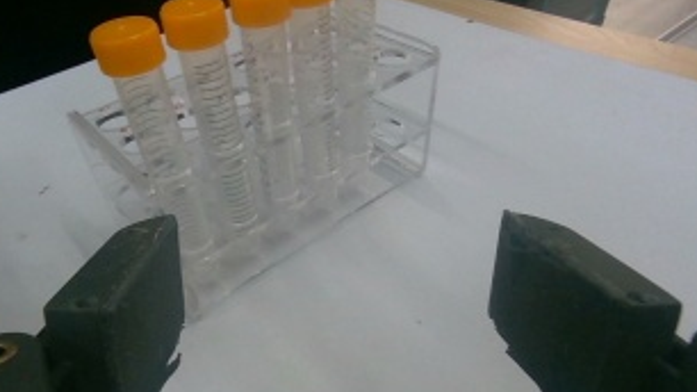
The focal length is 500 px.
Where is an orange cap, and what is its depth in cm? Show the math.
Pixel: (124, 39)
Edges: (95, 55), (159, 37)
Apparent span = √((159 - 95)² + (55 - 37)²) = 66 px
Actual span ≈ 1.9 cm
Depth = focal length · actual span / apparent span = 500 · 1.9 / 66 = 14.4 cm
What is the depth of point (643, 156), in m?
0.280
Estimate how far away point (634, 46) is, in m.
0.412
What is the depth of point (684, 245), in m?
0.232
